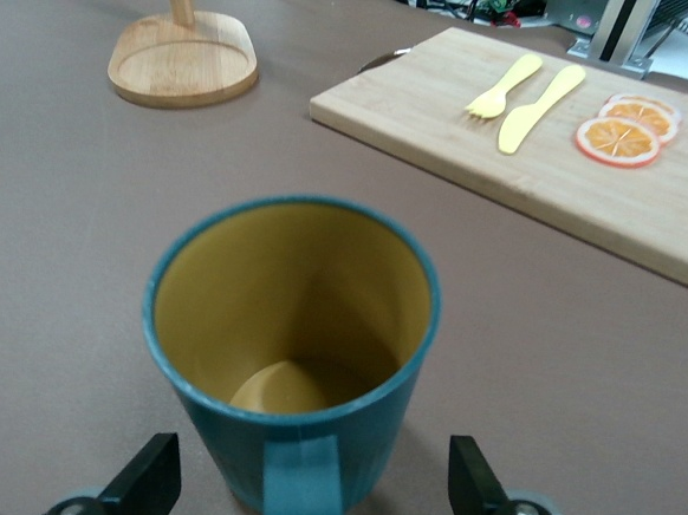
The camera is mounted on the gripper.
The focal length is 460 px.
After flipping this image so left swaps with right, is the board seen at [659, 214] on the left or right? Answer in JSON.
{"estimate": "left"}
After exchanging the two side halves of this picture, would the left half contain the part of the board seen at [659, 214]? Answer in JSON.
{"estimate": "yes"}
